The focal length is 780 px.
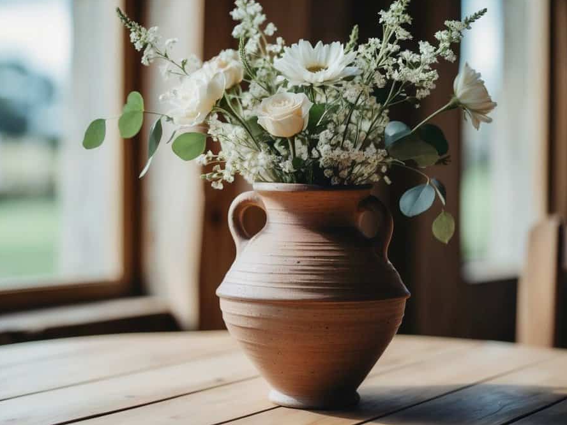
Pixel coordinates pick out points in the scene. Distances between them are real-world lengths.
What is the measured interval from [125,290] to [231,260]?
325mm

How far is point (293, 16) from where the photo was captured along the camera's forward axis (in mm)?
2166

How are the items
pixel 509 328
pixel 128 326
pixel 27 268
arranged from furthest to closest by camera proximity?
pixel 27 268, pixel 509 328, pixel 128 326

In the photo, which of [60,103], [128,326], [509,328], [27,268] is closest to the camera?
[128,326]

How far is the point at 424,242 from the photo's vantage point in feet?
8.55

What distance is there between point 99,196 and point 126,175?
130 millimetres

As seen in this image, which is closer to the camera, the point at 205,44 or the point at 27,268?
the point at 205,44

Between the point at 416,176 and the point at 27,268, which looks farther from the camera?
the point at 27,268

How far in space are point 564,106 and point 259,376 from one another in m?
2.94

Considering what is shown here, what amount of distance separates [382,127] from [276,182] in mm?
160

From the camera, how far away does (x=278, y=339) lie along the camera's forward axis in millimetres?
960

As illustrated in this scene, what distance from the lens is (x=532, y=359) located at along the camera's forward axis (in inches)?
53.4

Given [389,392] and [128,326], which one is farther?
[128,326]

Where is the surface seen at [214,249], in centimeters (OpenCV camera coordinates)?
(-19, 10, 209)

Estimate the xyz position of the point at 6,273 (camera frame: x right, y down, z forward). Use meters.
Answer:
(-2.71, 0.60, 7.54)

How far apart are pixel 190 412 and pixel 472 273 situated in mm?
2369

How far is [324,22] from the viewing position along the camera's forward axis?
7.45 feet

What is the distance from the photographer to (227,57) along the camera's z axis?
106cm

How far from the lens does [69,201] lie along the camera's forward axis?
2335mm

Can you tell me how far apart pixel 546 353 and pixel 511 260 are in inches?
88.6

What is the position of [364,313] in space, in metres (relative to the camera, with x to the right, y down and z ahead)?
(0.10, 0.12, 0.95)

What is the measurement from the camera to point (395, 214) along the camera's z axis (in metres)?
2.56

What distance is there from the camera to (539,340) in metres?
1.66
